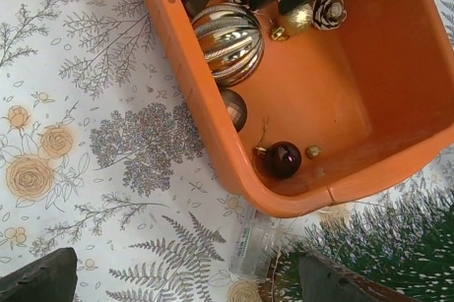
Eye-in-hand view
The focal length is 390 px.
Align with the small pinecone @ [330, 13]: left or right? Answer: Right.
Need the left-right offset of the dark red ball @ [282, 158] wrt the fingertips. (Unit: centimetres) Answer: Right: 9.3 cm.
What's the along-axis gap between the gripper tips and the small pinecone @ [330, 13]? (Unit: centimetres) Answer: 36.4 cm.
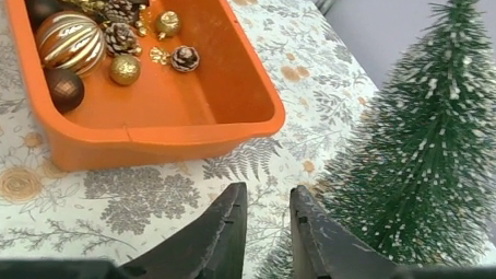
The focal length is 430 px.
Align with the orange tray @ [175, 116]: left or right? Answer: Left.
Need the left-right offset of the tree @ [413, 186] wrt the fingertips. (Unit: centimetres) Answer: Right: 6.5 cm.
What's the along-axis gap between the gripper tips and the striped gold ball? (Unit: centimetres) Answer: 30.0 cm.
